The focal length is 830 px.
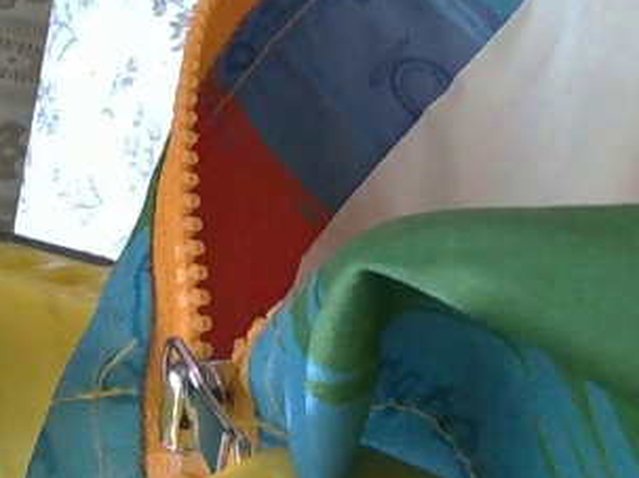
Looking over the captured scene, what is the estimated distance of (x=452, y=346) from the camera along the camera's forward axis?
0.087 meters

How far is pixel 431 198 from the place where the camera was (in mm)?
150

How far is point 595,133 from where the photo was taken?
0.130 meters

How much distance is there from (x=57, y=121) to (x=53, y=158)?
0.92 inches

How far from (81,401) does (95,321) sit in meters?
0.013

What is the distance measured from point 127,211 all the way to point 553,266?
0.322 metres

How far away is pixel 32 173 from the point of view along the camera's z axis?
538 mm

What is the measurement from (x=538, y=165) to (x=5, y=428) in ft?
0.337

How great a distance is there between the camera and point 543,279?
2.80 inches

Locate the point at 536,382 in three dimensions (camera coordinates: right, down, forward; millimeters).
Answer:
(21, 14, 83)

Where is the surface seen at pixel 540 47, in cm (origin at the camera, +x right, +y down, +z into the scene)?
(3.9, -3.4, 14.3)

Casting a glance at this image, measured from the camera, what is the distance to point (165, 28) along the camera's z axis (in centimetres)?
35.3

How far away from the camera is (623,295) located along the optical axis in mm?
70

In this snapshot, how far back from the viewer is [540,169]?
136 mm

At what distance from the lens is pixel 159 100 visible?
1.157 feet

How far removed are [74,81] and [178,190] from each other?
37.6cm

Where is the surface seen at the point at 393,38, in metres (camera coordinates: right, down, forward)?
(0.014, -0.038, 0.155)
